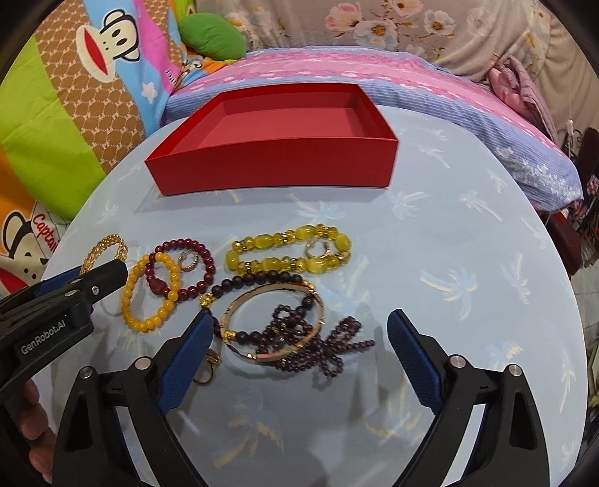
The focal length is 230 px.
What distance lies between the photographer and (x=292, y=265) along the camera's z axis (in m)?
0.154

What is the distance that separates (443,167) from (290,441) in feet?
0.982

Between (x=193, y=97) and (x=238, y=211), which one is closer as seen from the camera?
(x=238, y=211)

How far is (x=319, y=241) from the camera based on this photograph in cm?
17.0

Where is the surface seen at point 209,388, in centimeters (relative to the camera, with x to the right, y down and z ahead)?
(-5.3, 8.0, 11.2)

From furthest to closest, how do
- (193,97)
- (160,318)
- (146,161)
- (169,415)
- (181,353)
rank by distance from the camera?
(193,97) → (146,161) → (160,318) → (169,415) → (181,353)

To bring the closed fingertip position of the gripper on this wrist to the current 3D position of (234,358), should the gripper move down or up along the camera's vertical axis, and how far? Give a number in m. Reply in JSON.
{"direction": "down", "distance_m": 0.026}

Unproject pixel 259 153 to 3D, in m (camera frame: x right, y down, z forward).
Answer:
(-0.034, -0.082, 0.179)

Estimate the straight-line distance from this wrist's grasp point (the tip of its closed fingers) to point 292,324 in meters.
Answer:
0.008

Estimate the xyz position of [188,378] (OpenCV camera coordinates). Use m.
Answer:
(-0.046, 0.052, 0.077)

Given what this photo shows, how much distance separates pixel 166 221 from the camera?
7.72 inches

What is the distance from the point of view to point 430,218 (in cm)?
17.8

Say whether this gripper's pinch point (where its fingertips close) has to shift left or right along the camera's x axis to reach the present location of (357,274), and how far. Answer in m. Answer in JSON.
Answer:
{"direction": "right", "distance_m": 0.037}

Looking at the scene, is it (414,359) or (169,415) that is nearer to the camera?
(414,359)

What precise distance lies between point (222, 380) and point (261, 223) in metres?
0.122

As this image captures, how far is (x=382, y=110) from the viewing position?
33.9 centimetres

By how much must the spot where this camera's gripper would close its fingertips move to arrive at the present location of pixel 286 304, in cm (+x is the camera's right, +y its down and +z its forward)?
(-1.0, -0.4, 1.4)

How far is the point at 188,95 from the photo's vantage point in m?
0.407

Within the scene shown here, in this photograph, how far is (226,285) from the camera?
14.8cm

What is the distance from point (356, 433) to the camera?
9.4cm

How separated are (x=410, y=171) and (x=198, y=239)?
8.69 inches

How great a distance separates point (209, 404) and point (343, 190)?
0.196 m

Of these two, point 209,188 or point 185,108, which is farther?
point 185,108

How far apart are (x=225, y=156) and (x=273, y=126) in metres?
0.156

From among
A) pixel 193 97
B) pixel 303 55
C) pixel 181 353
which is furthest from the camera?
pixel 303 55

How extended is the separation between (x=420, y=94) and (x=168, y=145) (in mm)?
472

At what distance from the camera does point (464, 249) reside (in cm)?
15.7
